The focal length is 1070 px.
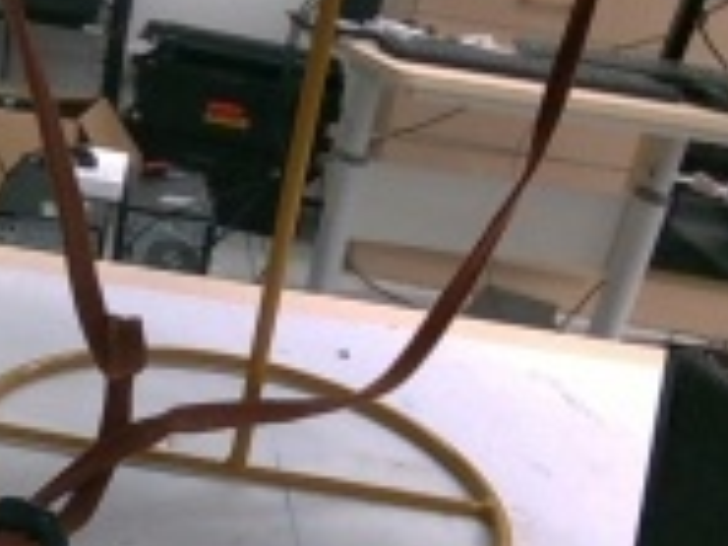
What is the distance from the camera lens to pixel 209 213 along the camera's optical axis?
178.9cm

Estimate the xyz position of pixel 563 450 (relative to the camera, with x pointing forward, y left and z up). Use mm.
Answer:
(390, -67, -62)

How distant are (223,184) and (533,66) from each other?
126.9cm

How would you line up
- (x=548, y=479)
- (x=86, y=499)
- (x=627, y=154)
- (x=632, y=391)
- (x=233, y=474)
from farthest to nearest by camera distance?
1. (x=627, y=154)
2. (x=632, y=391)
3. (x=548, y=479)
4. (x=233, y=474)
5. (x=86, y=499)

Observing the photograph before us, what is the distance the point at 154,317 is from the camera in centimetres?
42.7

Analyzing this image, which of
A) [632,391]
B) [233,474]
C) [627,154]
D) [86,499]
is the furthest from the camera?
[627,154]

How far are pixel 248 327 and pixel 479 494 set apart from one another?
14.5 centimetres

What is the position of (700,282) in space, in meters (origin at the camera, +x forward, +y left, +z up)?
(3.098, -0.870, -0.035)

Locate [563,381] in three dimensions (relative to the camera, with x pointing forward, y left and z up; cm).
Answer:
(46.0, -7.8, -4.5)

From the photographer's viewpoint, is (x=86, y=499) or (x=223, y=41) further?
(x=223, y=41)

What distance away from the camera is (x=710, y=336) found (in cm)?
313.2

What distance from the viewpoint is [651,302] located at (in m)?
3.10

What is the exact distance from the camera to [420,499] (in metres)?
0.32

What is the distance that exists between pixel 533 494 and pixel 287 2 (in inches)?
119.28

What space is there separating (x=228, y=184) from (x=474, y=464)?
2531 millimetres

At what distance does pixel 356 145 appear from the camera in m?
1.92

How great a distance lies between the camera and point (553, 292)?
9.159 ft

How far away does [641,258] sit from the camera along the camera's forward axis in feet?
7.14

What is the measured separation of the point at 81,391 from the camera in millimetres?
342

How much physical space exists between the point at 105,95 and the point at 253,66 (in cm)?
54.3

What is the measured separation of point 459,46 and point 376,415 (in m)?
1.46

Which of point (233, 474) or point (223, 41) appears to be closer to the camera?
point (233, 474)
